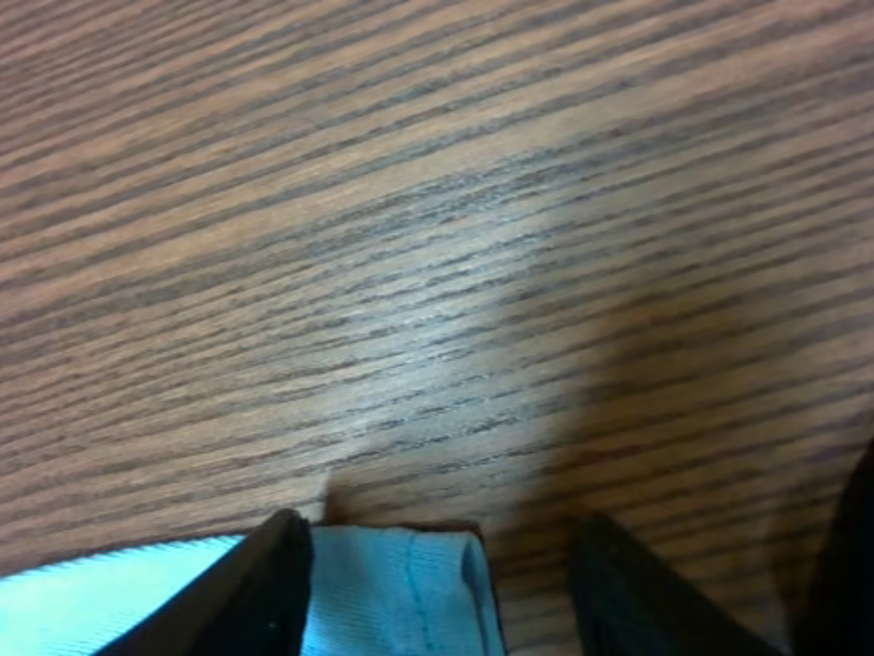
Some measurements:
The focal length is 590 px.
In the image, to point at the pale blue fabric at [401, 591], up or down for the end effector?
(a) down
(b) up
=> (a) down
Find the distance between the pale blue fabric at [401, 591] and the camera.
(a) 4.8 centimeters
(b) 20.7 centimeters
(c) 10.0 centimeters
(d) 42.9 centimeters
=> (c) 10.0 centimeters
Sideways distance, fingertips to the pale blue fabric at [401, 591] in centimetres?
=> 0.6 centimeters to the left
